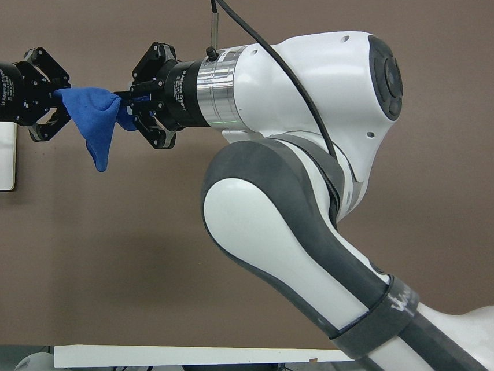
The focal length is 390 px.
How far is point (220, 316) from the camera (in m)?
0.82
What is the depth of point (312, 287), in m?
0.28
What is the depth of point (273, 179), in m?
0.27
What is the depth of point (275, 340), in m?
0.82
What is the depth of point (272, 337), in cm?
81.8
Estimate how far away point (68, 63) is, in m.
0.87
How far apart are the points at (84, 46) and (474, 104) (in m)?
0.87
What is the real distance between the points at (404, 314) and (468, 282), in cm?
71.9
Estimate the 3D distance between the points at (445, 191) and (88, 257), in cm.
77.6
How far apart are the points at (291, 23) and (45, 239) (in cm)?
71.0
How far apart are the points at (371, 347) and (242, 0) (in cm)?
78.9
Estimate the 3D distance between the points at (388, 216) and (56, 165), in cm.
71.8
